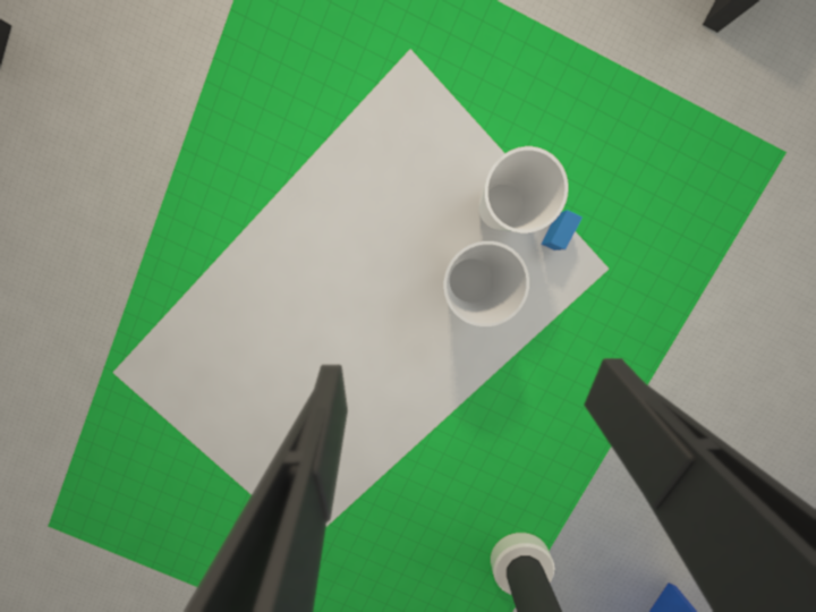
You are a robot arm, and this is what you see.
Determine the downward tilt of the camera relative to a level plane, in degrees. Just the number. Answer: 83
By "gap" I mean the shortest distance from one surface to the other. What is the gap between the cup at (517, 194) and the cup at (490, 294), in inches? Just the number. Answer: 0.7
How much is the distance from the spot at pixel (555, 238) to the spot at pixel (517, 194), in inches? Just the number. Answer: 3.0
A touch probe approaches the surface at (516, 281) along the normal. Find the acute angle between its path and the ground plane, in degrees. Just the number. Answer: 9
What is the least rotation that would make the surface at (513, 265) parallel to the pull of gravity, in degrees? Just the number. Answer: 9
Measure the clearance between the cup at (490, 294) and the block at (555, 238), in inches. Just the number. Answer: 2.7
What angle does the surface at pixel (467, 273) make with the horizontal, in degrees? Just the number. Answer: 0
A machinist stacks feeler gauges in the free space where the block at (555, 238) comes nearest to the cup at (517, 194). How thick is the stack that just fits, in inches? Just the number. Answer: 1.4
